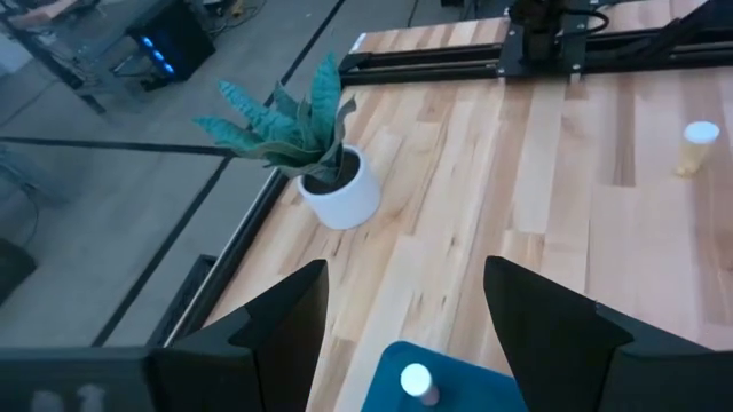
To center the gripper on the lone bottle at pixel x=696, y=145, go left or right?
right
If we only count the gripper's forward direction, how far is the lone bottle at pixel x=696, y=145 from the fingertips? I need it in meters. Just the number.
0.296
